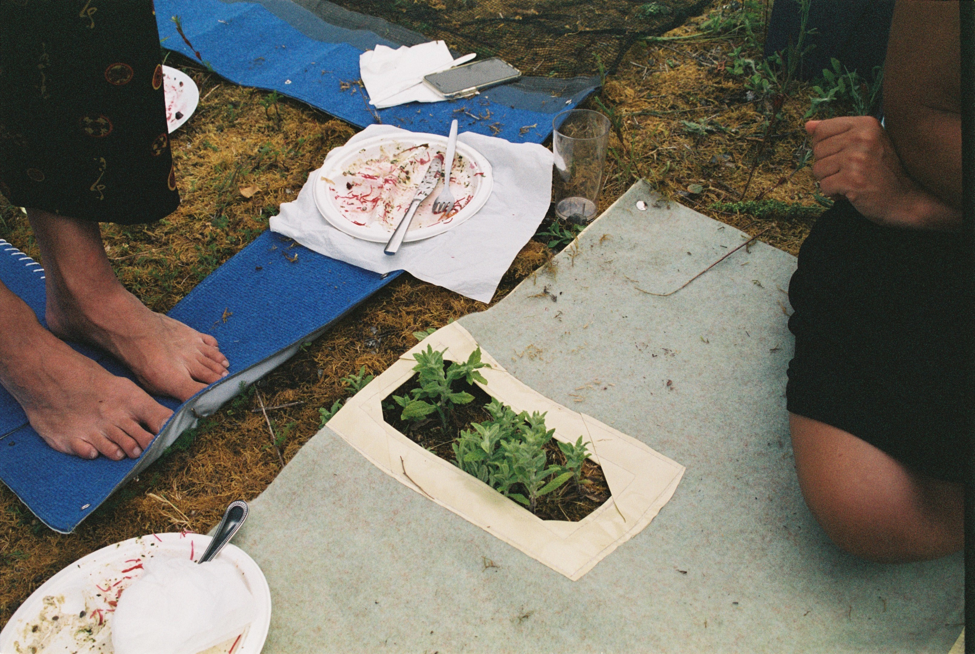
wondering how long the smartphone is
Round it.
About 6 inches.
In the real world, how long is the clear plastic cup? Round it.
About 6 inches.
How long is the white paper plate located at x=392, y=144? Round it.
About 9 inches.
Compared to 1.7 inches, is the clear plastic cup wider? Answer yes or no.
Yes.
How long is the white paper napkin located at x=455, y=246 in reality? Round it.
About 14 inches.
